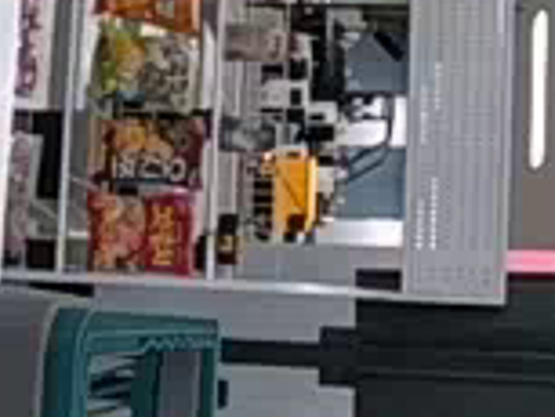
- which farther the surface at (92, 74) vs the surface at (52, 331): The surface at (92, 74)
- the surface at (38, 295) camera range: 0.9 feet
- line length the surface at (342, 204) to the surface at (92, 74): 15.3 feet
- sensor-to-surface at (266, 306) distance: 7.4 feet
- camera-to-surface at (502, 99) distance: 5.2 feet
